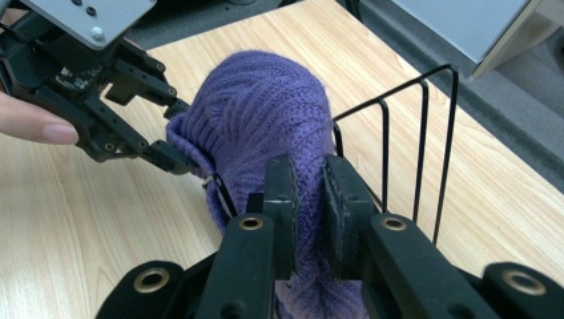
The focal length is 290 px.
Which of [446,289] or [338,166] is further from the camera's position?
[338,166]

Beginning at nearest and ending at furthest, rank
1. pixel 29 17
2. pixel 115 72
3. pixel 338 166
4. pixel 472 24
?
pixel 338 166, pixel 29 17, pixel 115 72, pixel 472 24

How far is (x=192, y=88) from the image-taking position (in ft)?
1.29

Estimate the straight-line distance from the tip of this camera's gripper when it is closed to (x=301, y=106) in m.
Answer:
0.03

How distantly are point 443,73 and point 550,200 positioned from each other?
44.99 inches

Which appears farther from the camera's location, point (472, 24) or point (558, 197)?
point (472, 24)

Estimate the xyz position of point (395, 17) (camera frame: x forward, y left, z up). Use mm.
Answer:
(1461, -581, 719)

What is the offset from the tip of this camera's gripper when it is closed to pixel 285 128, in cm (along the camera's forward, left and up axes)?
(0.0, 0.7, 1.9)

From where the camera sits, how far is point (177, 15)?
4.737ft

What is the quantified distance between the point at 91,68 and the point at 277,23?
352 millimetres

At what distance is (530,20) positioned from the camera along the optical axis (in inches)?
42.42

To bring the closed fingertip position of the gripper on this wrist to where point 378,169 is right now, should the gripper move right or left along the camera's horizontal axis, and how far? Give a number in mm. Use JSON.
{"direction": "right", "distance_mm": 105}

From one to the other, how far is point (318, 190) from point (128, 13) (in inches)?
5.94

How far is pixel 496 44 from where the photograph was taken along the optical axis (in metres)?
1.14

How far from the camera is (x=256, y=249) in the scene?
60mm

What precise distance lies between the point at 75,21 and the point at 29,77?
0.158 feet

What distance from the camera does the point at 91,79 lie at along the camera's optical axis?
184 mm

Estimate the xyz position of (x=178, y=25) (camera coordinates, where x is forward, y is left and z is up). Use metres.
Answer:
(1.401, 0.500, 0.650)

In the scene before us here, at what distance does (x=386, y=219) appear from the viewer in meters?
0.07

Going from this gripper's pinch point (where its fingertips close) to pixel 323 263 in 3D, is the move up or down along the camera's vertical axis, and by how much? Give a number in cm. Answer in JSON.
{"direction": "down", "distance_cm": 2.7}

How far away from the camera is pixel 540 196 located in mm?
331

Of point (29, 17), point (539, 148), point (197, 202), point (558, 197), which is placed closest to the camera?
point (29, 17)

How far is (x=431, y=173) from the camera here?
339 mm

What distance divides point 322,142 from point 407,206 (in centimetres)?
24.8

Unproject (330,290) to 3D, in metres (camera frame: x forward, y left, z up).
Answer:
(0.093, -0.016, -0.042)

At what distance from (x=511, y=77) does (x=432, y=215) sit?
1.37 m

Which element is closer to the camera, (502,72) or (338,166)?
(338,166)
